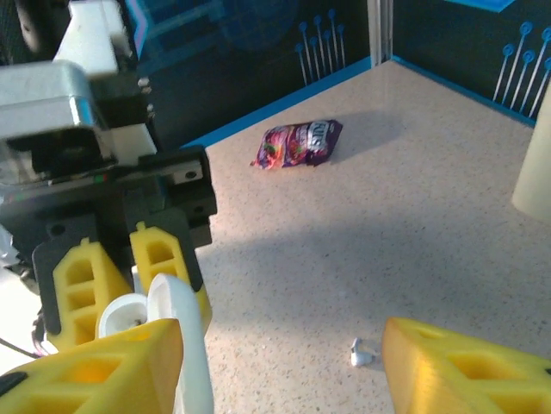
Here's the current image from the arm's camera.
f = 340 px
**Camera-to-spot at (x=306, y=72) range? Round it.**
0.81 m

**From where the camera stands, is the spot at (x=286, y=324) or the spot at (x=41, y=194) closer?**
the spot at (x=41, y=194)

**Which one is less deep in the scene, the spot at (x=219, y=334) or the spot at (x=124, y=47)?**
the spot at (x=124, y=47)

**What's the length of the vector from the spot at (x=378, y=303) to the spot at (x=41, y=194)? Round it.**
0.38 m

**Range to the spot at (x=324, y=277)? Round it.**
0.46 m

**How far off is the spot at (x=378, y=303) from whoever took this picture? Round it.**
0.42 m

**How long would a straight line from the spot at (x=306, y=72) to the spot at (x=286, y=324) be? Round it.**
0.61 m

